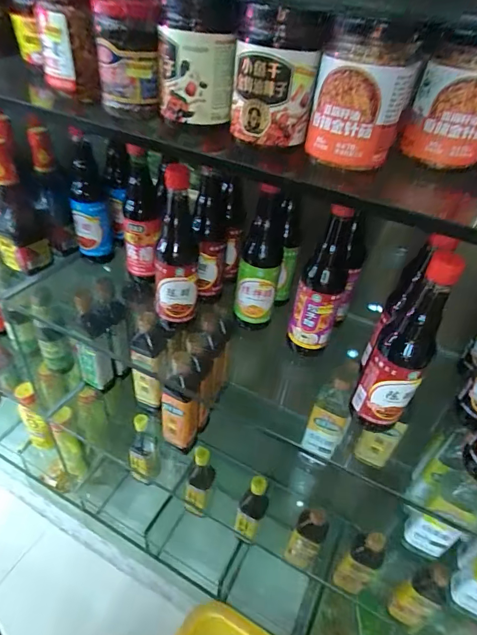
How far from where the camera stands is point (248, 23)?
29.2 centimetres

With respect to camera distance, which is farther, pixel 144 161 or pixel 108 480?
pixel 108 480

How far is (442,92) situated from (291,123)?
124 mm

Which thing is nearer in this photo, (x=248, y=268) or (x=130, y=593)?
(x=248, y=268)

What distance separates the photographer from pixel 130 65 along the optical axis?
13.74 inches

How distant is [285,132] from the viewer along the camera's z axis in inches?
12.74

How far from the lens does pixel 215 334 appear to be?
77.4 centimetres

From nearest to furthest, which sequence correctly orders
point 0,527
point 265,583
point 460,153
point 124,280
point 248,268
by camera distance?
point 460,153
point 248,268
point 124,280
point 265,583
point 0,527

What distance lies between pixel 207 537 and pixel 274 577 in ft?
0.669

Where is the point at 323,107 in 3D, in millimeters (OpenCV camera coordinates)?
(64, -157, 300)

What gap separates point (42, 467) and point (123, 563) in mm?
422

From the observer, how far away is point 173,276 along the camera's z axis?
54.4 centimetres

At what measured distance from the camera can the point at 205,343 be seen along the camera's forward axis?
74.0 centimetres

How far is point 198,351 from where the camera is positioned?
722 millimetres

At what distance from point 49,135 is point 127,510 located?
1.011 metres

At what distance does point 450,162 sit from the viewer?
13.73 inches

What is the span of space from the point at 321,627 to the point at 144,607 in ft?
1.797

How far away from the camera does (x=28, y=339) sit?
889 mm

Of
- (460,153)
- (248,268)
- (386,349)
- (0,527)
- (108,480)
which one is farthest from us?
(0,527)

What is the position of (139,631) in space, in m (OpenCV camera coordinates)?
(-0.289, 0.921, 1.174)

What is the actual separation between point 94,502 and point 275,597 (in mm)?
538

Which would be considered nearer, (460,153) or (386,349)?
(460,153)

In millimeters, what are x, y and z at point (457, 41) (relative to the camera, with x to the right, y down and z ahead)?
(192, -243, 352)
